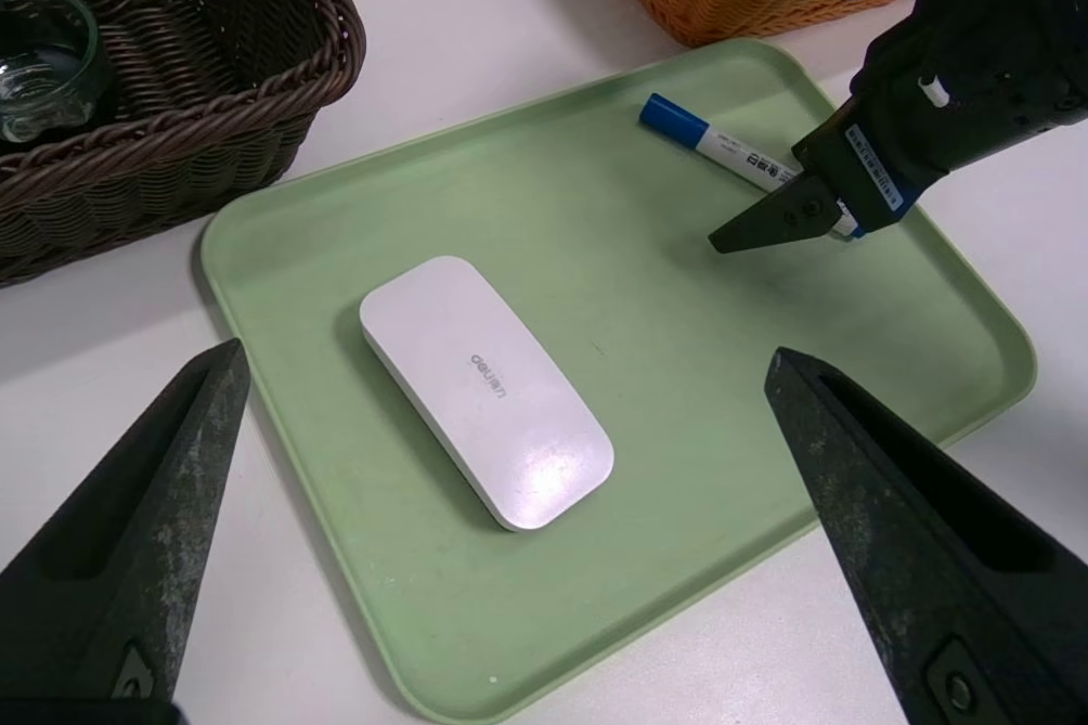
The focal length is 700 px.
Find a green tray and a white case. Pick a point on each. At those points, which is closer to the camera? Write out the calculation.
Green tray: at (546, 191), depth ~ 38.4 cm
White case: at (483, 384), depth ~ 30.1 cm
Compare the depths: 30.1 < 38.4
Answer: white case
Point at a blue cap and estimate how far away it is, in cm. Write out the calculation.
Location: (666, 118)
Opposite edges: (645, 106), (701, 137)
Apparent span = sqrt((701 - 645)**2 + (137 - 106)**2) = 64 px
Physical span ~ 3.7 cm
Distance from the camera = focal length * physical span / apparent span = 700 * 3.7 / 64 = 40.5 cm
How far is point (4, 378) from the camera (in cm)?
31.2
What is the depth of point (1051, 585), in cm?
7.2
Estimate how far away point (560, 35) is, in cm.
43.6
